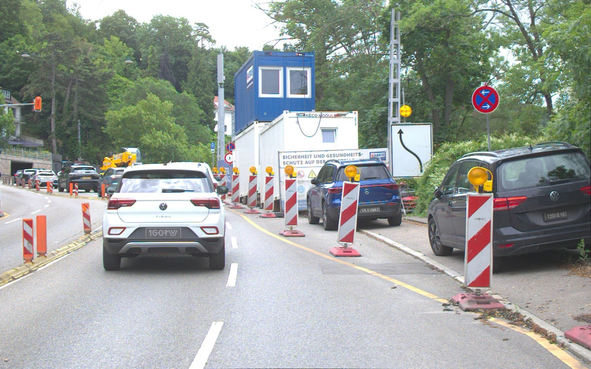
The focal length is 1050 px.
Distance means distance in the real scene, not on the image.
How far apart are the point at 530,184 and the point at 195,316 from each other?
12.8 feet

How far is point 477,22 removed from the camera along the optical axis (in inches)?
1573

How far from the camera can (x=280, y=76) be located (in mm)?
47685

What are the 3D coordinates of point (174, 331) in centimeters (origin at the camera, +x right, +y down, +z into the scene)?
(-111, 140, 984)

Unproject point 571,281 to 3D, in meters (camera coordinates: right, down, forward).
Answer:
(3.41, 1.23, 12.95)

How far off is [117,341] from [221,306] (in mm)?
2368

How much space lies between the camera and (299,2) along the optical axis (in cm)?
4428

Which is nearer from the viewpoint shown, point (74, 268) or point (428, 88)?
point (74, 268)

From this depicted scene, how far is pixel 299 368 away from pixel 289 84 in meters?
34.0

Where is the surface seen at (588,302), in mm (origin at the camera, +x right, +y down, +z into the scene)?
(3127, 1286, 11184)

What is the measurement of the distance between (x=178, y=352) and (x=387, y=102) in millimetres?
34212

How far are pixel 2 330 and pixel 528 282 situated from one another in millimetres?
6645

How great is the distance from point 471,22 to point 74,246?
830 inches

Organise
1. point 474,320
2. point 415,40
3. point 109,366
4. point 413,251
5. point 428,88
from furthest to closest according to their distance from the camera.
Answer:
1. point 428,88
2. point 415,40
3. point 413,251
4. point 474,320
5. point 109,366

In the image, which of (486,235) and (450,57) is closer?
(486,235)

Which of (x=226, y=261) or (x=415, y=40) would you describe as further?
(x=415, y=40)

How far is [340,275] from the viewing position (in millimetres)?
14982

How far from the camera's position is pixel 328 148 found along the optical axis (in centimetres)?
3418

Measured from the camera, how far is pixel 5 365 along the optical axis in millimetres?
8264

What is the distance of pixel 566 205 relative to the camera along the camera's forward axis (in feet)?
45.6

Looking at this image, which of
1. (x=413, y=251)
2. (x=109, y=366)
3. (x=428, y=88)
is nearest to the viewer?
(x=109, y=366)

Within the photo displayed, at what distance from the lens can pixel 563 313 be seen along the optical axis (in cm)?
1074

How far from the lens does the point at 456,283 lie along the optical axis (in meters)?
13.9
